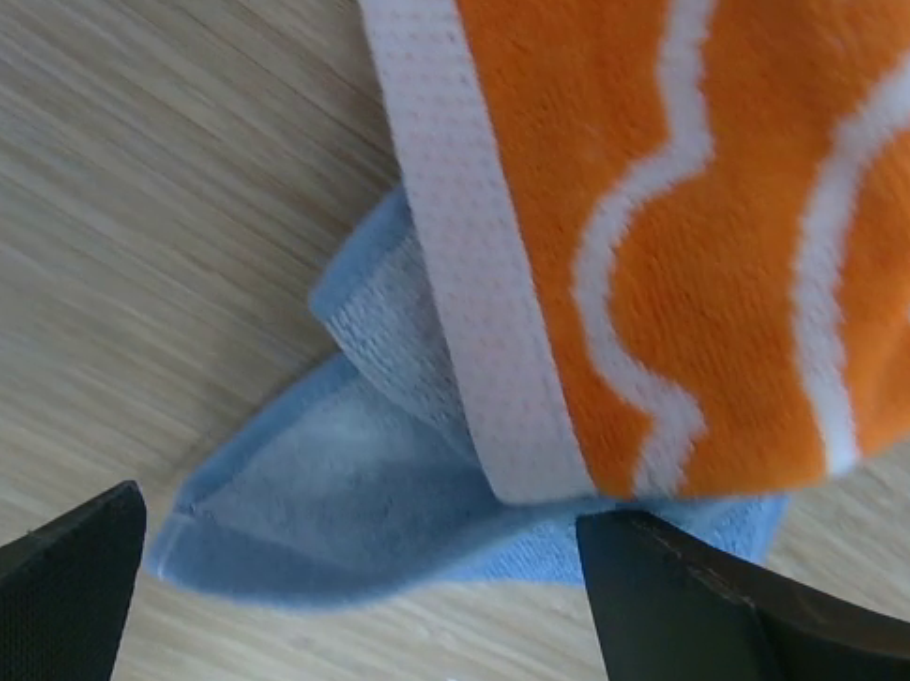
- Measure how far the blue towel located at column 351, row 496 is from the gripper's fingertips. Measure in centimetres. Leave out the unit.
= 1.1
